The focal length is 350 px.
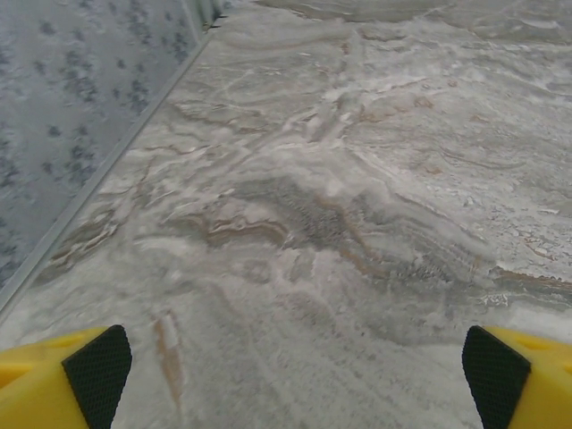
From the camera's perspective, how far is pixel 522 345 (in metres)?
0.076

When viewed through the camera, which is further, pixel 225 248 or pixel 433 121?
pixel 433 121

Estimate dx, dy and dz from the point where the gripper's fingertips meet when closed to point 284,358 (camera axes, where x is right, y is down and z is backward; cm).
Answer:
(-0.4, 3.5, -7.8)

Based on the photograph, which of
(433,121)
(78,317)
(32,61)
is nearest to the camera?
(78,317)

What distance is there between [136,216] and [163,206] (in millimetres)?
20

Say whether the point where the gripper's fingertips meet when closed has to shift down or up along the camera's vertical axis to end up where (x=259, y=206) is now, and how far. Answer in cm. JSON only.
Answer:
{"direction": "up", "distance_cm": 4.0}

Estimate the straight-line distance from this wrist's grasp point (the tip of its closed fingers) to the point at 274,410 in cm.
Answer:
8.5

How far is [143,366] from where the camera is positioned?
18.0 cm

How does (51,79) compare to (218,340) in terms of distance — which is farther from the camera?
(51,79)

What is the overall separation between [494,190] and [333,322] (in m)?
0.128

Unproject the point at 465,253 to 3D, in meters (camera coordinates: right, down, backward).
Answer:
(0.095, 0.021, -0.190)

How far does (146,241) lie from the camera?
0.233 m

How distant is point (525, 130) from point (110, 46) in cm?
38.5

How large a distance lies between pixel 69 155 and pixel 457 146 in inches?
13.12

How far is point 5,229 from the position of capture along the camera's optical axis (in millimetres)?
279

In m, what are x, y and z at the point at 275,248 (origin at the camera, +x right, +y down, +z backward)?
(-0.009, 0.020, -0.212)

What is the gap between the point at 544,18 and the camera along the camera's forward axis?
1.049 ft

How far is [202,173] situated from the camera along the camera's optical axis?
0.872ft

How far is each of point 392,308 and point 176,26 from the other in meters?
0.455

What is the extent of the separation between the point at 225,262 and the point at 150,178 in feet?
0.358

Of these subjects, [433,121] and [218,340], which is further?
[433,121]

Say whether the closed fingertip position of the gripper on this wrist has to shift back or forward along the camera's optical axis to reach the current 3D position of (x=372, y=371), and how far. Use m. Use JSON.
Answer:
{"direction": "forward", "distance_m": 0.068}

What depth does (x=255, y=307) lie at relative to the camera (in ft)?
0.625

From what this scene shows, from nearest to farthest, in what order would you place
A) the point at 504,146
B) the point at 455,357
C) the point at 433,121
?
the point at 455,357 → the point at 504,146 → the point at 433,121

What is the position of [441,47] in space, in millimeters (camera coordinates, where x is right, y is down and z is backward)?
(138, -153, -319)

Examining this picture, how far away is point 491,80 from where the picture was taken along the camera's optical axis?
277 millimetres

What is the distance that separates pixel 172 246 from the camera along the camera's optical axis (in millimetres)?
227
